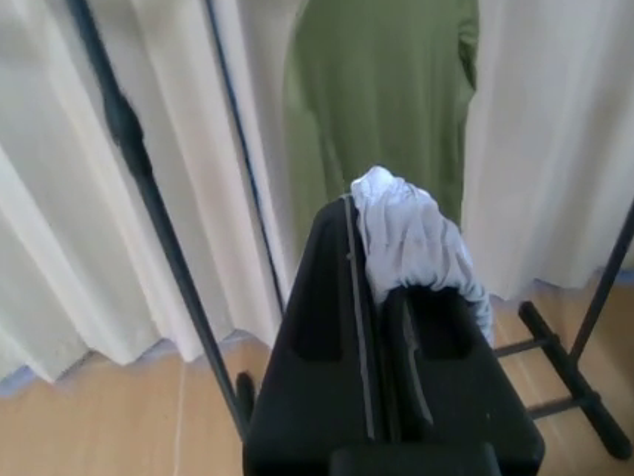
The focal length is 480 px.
1. Camera-to-spot at pixel column 266, row 294 range? Use inches.
42.7
2. what depth is the spot at pixel column 500, row 197 at
Use inches.
40.7
3. How much distance separates the camera from the spot at pixel column 135, row 345? Use inches.
46.7
4. Can you tell if the spot at pixel column 509, row 108 is closer to the camera than the spot at pixel column 120, row 136?
No
5. The spot at pixel column 515, row 119 is how far from the camera? Use inches.
35.8
6. Tell me the distance from the camera to the spot at pixel column 568, row 184. Use inches.
40.1
